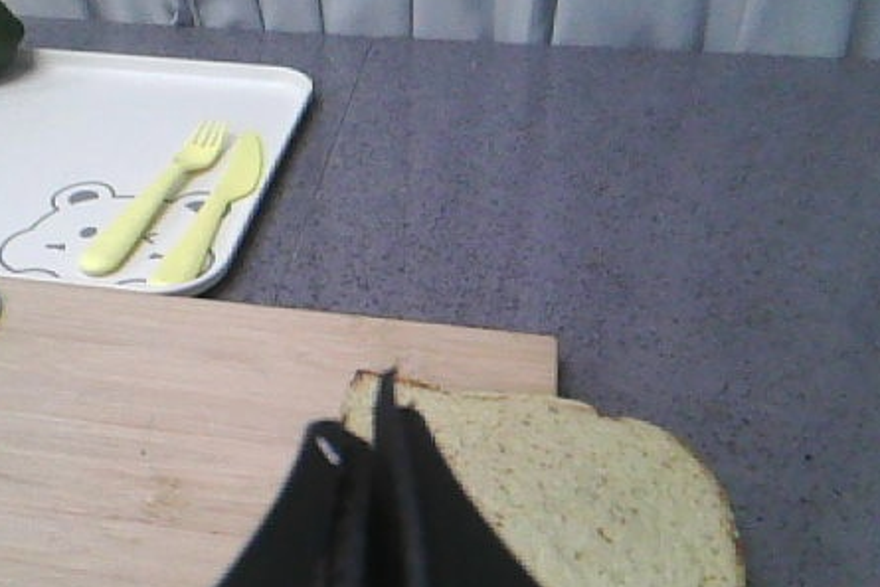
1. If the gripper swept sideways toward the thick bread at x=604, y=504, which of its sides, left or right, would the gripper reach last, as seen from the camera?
right
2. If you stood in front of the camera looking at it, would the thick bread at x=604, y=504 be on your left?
yes
